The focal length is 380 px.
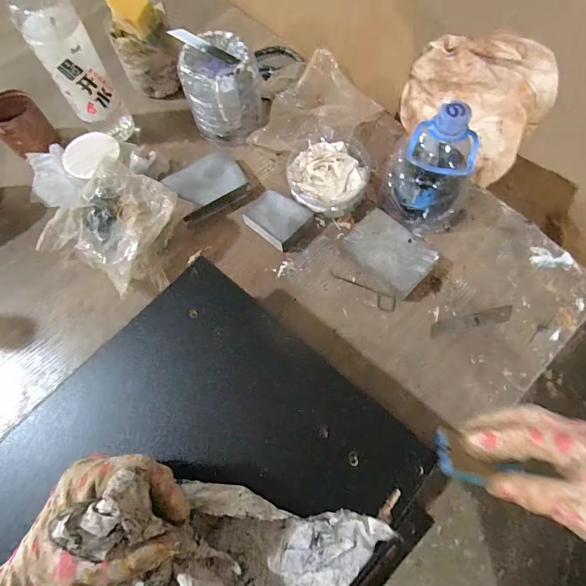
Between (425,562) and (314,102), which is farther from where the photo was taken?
(425,562)

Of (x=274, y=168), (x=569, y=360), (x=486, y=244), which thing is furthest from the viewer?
(x=569, y=360)

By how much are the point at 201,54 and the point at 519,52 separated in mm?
404

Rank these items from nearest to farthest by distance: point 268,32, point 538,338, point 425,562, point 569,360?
point 538,338 < point 268,32 < point 425,562 < point 569,360

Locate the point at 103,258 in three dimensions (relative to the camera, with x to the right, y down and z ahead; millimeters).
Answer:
(-208, -38, 418)

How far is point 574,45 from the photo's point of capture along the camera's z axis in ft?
3.29

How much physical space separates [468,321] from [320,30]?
51.4cm

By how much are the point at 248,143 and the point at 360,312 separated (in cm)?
29.3

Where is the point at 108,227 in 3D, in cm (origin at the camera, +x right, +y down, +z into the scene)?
(-21.3, -7.6, 43.9)

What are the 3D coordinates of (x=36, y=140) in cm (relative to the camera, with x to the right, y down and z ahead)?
(-36.3, -21.6, 53.7)

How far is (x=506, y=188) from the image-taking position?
0.63m

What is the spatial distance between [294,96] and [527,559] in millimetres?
1339

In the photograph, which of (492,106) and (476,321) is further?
(492,106)

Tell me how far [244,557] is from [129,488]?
120 millimetres

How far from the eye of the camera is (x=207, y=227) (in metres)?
0.48

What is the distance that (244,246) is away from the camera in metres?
0.48

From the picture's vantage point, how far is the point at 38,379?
0.43 m

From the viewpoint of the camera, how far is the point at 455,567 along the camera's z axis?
3.619 ft

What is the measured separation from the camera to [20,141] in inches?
20.90

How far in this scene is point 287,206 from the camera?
18.28 inches

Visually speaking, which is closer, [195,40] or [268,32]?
[195,40]

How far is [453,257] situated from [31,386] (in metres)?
0.51

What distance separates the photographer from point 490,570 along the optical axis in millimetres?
1087
